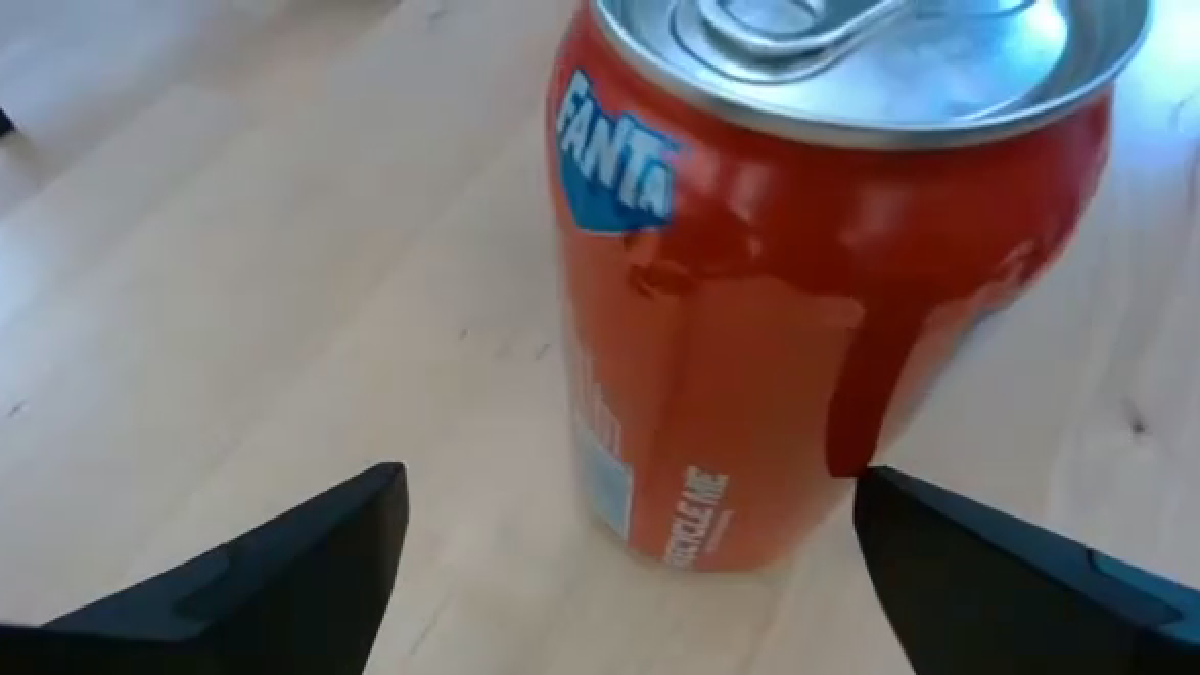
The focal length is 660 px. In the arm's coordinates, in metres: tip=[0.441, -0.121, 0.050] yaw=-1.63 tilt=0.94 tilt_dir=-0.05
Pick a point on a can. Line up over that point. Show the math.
Can: pixel (826, 156)
Going straight down, the gripper lands at: (607, 586)
Gap right in the picture ≈ 0.017 m
Gap up in the picture ≈ 0.008 m
Picture right, in the arm's axes = (cos(yaw), sin(yaw)) = (cos(-1.63), sin(-1.63)) = (-0.059, -0.998)
Picture up, in the arm's axes = (-sin(yaw), cos(yaw)) = (0.998, -0.059)
Move = gap right × picture right + gap up × picture up = 0.017 × (-0.059, -0.998) + 0.008 × (0.998, -0.059) = (0.007, -0.017) m
Target = tip + move = (0.441, -0.121) + (0.007, -0.017) = (0.448, -0.138) m
Length of the move = √(0.007² + (-0.017)²) = 0.018 m
Lined up before the move (within 0.02 m)? 0.018 < 0.02, so yes
